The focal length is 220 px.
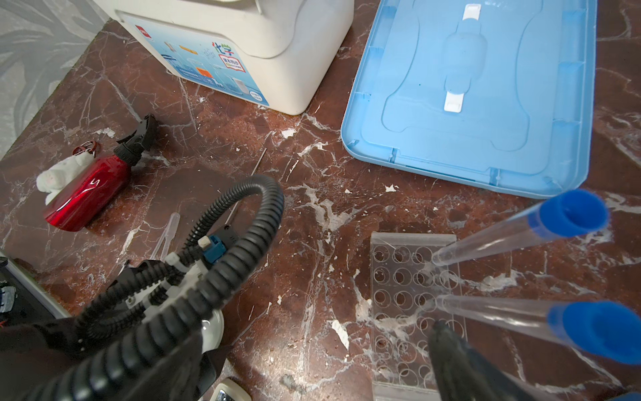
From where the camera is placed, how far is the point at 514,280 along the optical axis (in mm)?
216

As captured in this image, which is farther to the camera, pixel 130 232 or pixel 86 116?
pixel 86 116

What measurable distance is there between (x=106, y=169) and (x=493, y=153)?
501 millimetres

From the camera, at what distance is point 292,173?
0.300m

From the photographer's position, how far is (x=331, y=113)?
0.314m

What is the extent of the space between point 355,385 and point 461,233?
179mm

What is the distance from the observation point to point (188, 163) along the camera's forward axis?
13.46 inches

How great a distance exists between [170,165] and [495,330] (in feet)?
1.452

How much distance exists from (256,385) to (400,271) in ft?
0.612

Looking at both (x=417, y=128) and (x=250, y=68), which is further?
(x=417, y=128)

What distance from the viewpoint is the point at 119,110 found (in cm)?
41.3

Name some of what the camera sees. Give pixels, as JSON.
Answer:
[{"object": "clear holed tube rack", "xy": [399, 277]}]

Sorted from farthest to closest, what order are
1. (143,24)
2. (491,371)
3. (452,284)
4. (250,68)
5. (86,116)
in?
(86,116)
(143,24)
(250,68)
(452,284)
(491,371)

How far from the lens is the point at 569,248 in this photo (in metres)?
0.215

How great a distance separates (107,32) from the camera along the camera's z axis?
49.8 cm

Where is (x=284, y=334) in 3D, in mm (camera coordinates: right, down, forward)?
(-30, 134, 245)

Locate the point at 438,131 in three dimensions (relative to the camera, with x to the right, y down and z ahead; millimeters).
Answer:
(150, -78, 269)

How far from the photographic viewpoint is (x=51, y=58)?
19.72 inches
